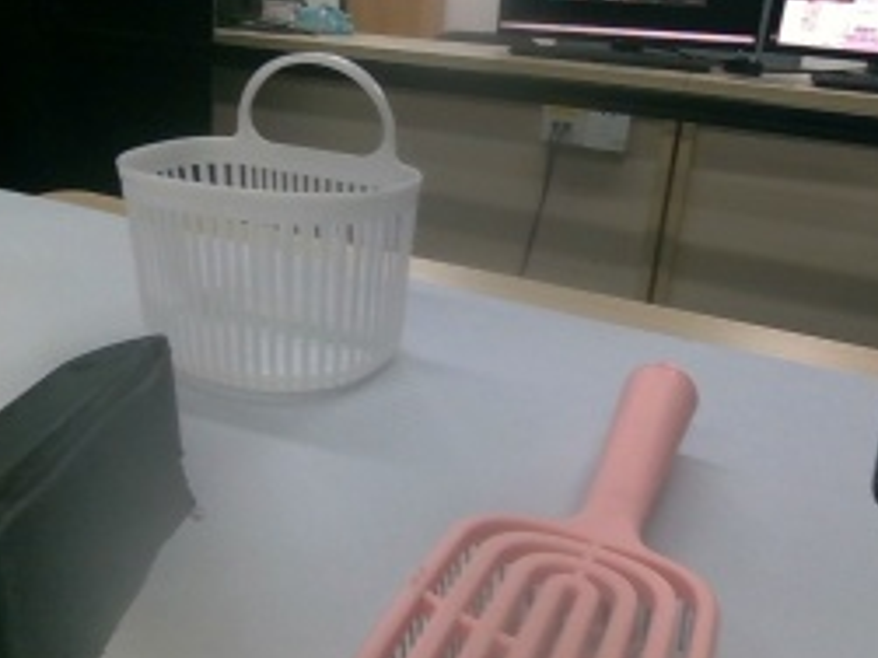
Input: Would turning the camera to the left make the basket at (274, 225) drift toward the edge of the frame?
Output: no
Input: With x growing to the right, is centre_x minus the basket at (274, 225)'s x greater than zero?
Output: yes
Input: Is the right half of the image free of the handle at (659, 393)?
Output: no
